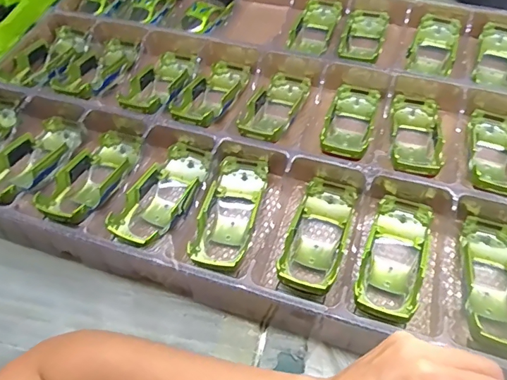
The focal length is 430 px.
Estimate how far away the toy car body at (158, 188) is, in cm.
44.5
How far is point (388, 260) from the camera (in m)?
0.385
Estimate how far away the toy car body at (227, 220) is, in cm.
43.1
